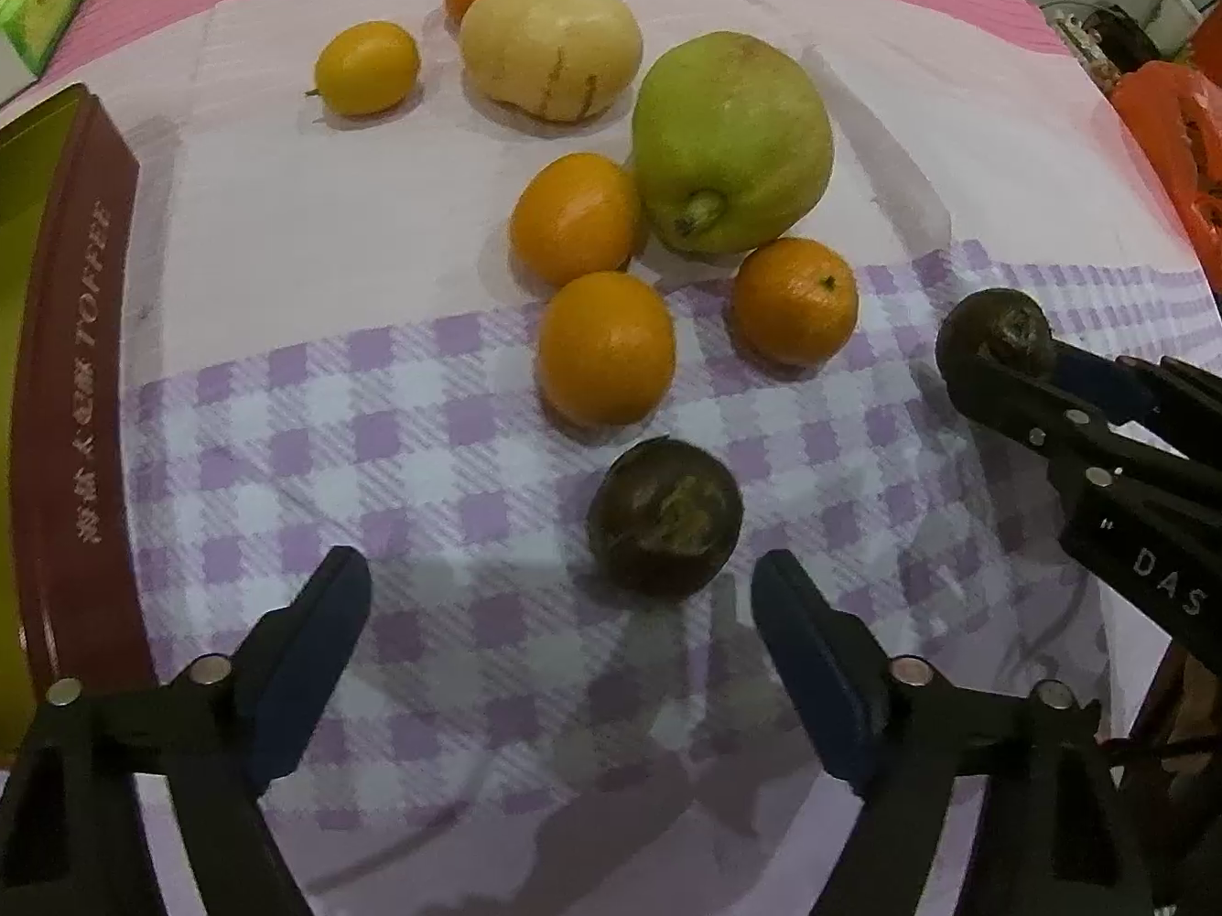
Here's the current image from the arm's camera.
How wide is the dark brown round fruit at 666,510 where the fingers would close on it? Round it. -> approximately 3 cm
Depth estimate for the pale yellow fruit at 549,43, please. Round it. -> approximately 15 cm
